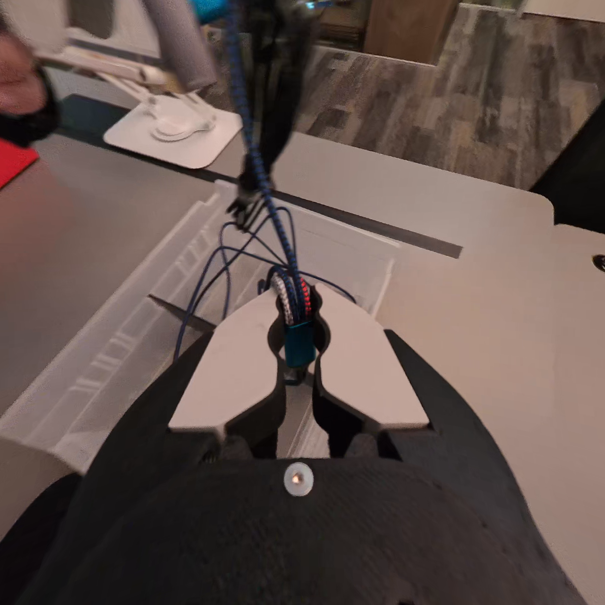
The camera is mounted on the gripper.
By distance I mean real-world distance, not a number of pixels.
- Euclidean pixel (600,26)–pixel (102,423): 170 inches
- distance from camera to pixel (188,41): 4 inches
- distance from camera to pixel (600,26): 89 inches
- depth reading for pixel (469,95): 71 inches
